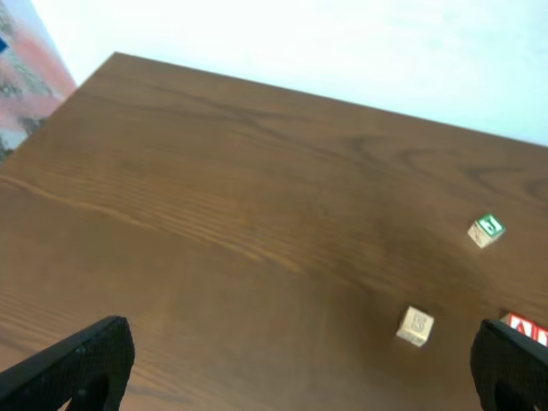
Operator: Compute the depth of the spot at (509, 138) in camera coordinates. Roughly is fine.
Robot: 61 cm or so.
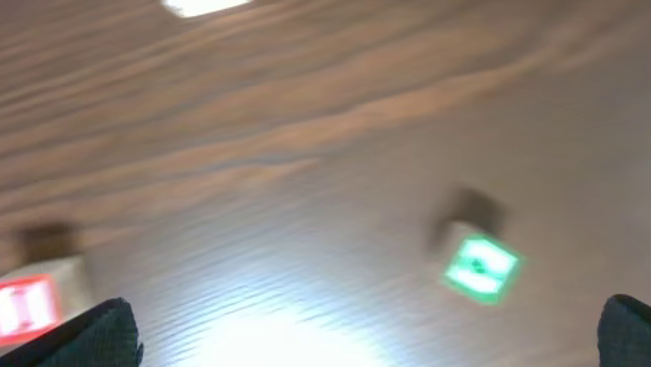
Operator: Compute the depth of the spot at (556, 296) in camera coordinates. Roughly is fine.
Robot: 27 cm or so.
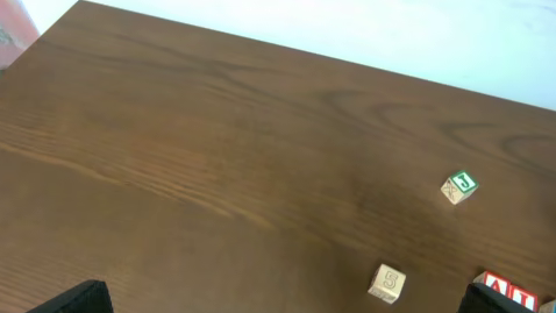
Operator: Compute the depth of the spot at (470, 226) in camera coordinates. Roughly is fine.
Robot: 50 cm or so.
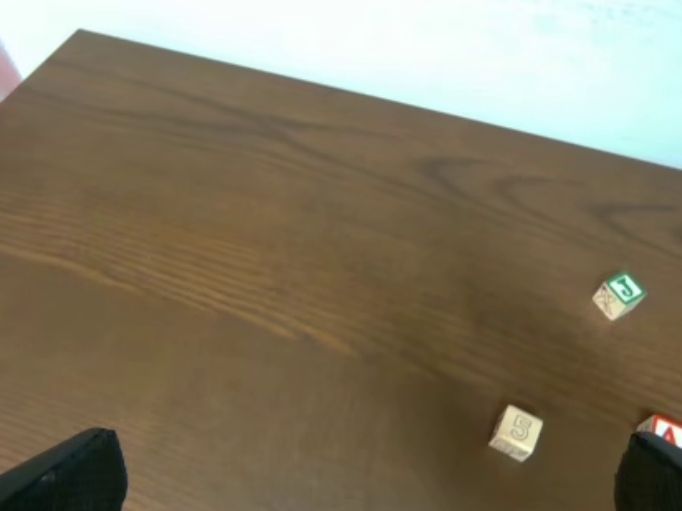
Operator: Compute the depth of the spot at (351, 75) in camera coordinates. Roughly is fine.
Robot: 71 cm or so.
